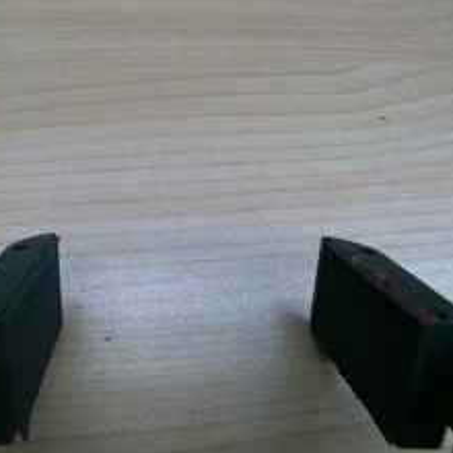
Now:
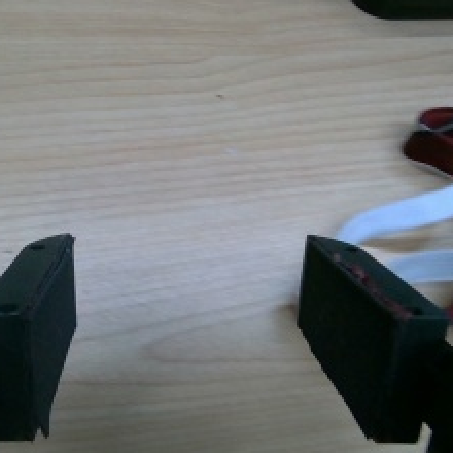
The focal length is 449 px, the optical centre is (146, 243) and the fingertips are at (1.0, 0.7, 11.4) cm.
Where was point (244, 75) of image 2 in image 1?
[411, 89]
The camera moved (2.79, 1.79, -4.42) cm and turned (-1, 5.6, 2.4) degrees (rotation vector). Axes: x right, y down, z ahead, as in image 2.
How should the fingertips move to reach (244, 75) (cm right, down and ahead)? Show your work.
Match in image 1: (411, 89)
Lens distortion: small
With the camera's turn undone = (411, 89) rotated by (1, -5.6, -2.4) degrees = (350, 78)
Shift in x = 350 - 244 = 106 px
Pixels from centre = 350 - 146 = 204 px
Depth = (focal length * move right - pixels from centre * move ahead) / shift = (449 * 2.79 - 204 * (-4.42)) / 106 = (1252.71 - (-901.68)) / 106 = 2154.39 / 106 = 20.3 cm
Right of the camera = (x - centre x) * depth / focal length = (244 - 146) * 20.3 / 449 = 4.4 cm
Down from the camera = (y - centre y) * depth / focal length = (75 - 243) * 20.3 / 449 = -7.6 cm
From the fingertips = (right, down, depth) - fingertips = (4.4, -7.6, 20.3) - (1.0, 0.7, 11.4) = (3.4, -8.3, 8.9) cm
Would the fingertips close on that exact spot? no
